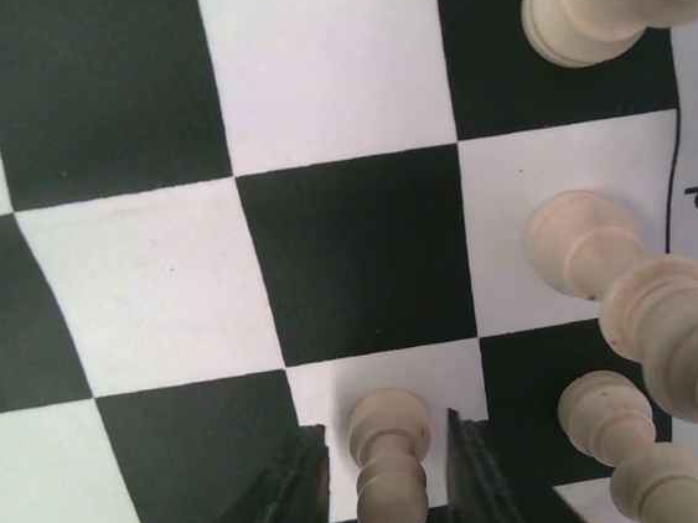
From the viewpoint of this photo, the spot at (339, 42) is 8.6 cm away.
The distance of the spot at (30, 56) from the pale pawn at pixel (391, 457) is about 8.7 cm.
Looking through the camera, the pale pawn at pixel (391, 457) is about 9.0 cm away.
Seen from the camera, the spot at (399, 338) lies at a depth of 10.0 cm.
The range from the camera to the spot at (368, 457) is 9.6 cm.
From the lens, the spot at (218, 270) is about 9.6 cm away.
Measured in 3D, the distance from the spot at (15, 87) to the spot at (218, 270) is 4.3 cm.
